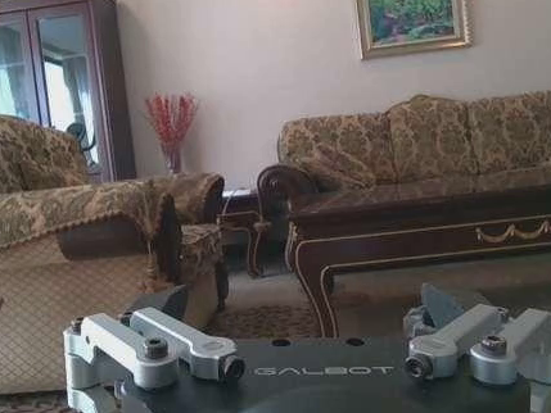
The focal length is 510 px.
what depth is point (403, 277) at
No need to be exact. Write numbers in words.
two hundred sixty-seven centimetres
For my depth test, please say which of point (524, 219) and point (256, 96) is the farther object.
point (256, 96)
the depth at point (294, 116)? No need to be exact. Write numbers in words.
three hundred seventy-five centimetres
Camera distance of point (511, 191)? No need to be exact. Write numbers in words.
one hundred sixty-two centimetres
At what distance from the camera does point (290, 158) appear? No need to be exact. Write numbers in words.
three hundred forty-three centimetres
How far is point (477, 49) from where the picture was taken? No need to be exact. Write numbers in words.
three hundred sixty centimetres
